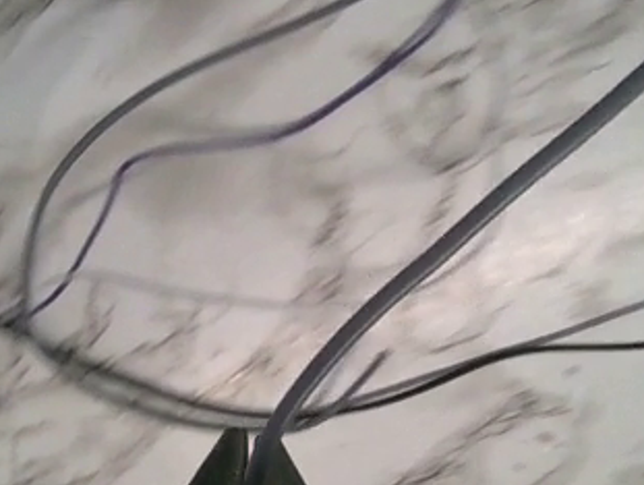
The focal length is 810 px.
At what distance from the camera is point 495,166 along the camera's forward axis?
258mm

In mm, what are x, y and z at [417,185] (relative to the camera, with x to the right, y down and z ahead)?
(29, -17, 255)

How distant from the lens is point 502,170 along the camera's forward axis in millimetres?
258

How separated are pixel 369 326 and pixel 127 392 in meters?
0.082

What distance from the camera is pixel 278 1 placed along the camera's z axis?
0.230 meters

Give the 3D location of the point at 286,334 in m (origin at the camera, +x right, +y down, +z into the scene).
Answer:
(-0.012, 0.030, 0.263)

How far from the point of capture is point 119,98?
230 millimetres

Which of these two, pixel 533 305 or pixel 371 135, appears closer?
pixel 371 135

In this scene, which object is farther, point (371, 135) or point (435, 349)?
point (435, 349)

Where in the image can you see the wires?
[566,144]

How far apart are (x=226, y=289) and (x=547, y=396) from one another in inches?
4.79

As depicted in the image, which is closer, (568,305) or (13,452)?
(13,452)

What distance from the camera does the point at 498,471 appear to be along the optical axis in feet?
0.969

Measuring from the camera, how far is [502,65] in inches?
9.76

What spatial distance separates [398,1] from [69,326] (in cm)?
13.7

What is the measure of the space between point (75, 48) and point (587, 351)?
19.3cm

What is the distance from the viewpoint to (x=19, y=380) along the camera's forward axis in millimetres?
251

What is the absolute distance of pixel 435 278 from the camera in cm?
26.6
